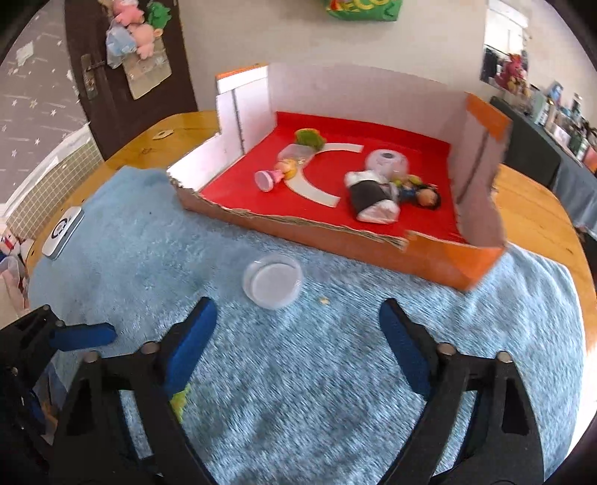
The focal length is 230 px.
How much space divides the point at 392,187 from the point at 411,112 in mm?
140

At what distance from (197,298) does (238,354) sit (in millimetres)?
53

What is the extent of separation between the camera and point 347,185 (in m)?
0.208

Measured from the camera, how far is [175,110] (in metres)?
1.210

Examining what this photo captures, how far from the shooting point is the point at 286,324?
141mm

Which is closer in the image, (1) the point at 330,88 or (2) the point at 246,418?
(2) the point at 246,418

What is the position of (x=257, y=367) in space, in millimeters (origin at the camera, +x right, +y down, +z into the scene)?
(-24, 79, 123)

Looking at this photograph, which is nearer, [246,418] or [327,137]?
[246,418]

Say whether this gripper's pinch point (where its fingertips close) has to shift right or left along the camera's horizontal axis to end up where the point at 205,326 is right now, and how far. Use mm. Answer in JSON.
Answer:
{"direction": "left", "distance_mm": 44}

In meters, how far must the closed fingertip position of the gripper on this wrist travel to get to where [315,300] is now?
0.024

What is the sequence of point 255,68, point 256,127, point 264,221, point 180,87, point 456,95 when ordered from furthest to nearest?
point 180,87, point 256,127, point 255,68, point 456,95, point 264,221

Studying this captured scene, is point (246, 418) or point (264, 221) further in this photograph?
point (264, 221)

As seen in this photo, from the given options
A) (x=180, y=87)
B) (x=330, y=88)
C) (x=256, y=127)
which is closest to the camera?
(x=330, y=88)

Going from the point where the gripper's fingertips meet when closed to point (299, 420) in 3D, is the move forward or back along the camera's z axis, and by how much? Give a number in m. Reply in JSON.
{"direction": "back", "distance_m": 0.029}

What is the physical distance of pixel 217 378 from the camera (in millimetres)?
118

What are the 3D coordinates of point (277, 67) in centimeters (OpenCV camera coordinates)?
(-2.7, -23.7, 25.7)

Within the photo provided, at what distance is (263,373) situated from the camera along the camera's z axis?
120 millimetres

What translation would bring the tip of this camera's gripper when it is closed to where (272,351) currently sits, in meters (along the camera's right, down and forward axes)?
(-0.016, 0.033, 0.000)

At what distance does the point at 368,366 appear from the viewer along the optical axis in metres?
0.118

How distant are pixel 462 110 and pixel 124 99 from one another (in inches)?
55.59

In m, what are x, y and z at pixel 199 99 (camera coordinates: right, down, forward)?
(-0.697, -0.993, 1.334)

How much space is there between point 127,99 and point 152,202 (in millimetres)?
1181

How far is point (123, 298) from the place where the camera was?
0.154 metres

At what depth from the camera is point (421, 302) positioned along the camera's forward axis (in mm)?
139

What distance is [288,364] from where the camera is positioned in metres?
0.123

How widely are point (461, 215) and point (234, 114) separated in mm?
278

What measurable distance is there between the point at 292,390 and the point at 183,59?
5.777 ft
